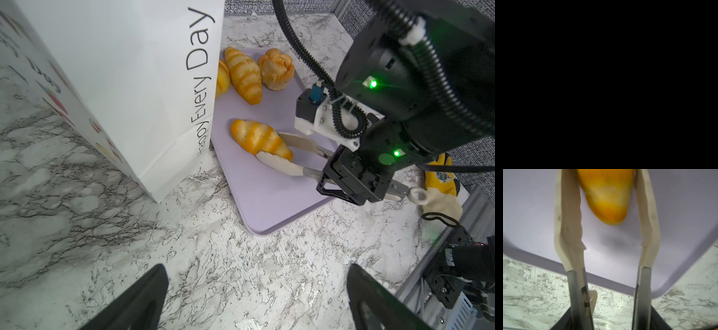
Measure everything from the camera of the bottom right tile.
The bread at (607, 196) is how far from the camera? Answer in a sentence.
It's about 7.9 centimeters away.
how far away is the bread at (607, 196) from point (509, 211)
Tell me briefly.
About 11.7 centimeters.
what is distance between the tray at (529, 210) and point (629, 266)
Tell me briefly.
About 14.9 centimeters apart.
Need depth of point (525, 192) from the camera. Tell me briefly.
Roughly 9.7 centimeters.
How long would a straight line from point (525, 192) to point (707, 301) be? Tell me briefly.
Best guess: 36.9 centimeters.
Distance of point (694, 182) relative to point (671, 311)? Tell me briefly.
Best guess: 24.3 centimeters.
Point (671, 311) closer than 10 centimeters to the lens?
Nope
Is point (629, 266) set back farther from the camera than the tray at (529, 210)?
Yep
